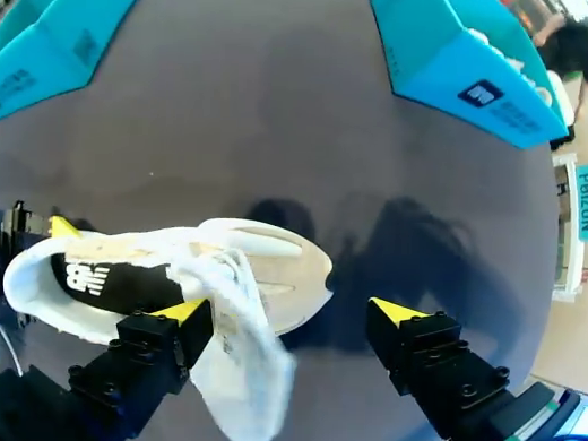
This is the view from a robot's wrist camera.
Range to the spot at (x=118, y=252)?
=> about 15.8 cm
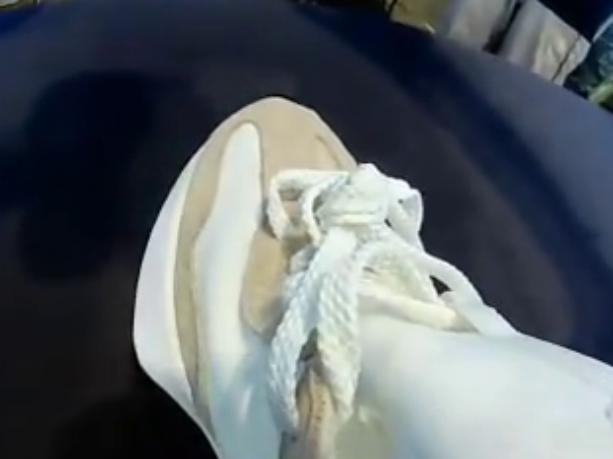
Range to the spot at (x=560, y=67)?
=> about 83.6 cm
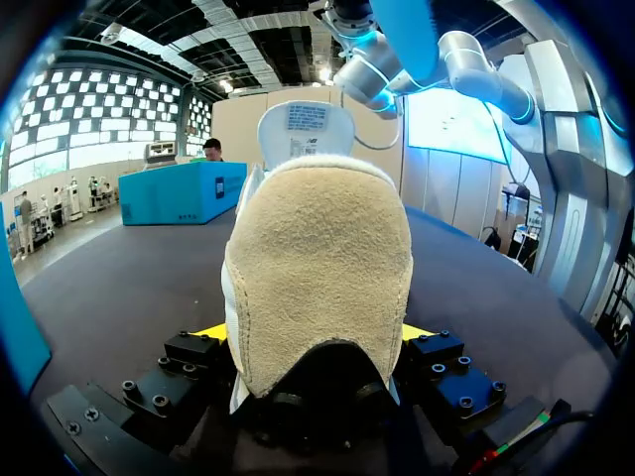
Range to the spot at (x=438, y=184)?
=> about 208.1 cm
